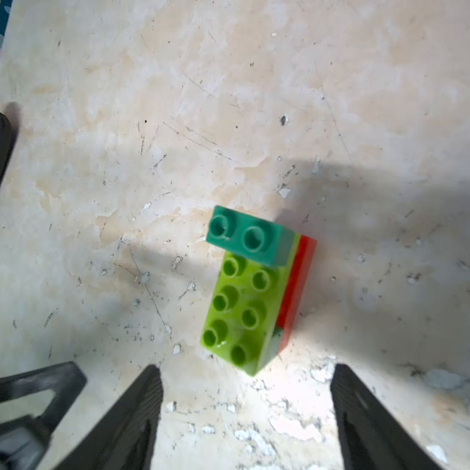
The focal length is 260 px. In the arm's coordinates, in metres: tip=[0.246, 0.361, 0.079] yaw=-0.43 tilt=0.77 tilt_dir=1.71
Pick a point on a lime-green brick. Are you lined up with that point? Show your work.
Lime-green brick: at (251, 284)
Spot straight below the gripper: (260, 364)
Offset right in the picture: about -0.002 m
Offset up in the picture: about 0.031 m
Picture right, in the arm's axes = (cos(yaw), sin(yaw)) = (cos(-0.43), sin(-0.43)) = (0.909, -0.417)
Picture up, in the arm's axes = (-sin(yaw), cos(yaw)) = (0.417, 0.909)
Move = offset right * picture right + offset up * picture up = -0.002 * (0.909, -0.417) + 0.031 * (0.417, 0.909) = (0.011, 0.029) m
Goal = tip + move = (0.246, 0.361) + (0.011, 0.029) = (0.257, 0.390) m
Length of the move = sqrt(0.011^2 + 0.029^2) = 0.031 m
Lined up (within 0.02 m)? 0.031 >= 0.02, so no
